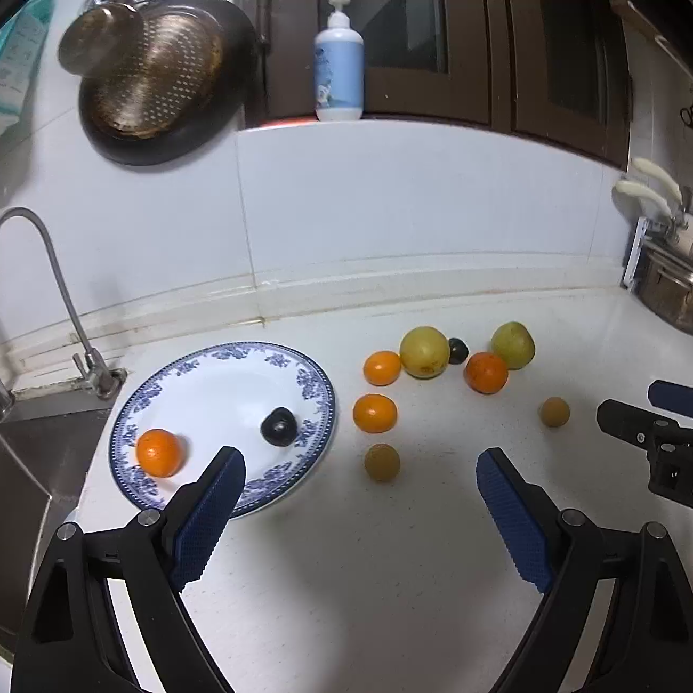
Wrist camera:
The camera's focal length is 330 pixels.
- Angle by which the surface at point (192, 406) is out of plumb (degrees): 89 degrees
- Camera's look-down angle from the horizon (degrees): 34 degrees
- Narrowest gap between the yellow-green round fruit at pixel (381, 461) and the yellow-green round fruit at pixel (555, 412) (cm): 13.9 cm
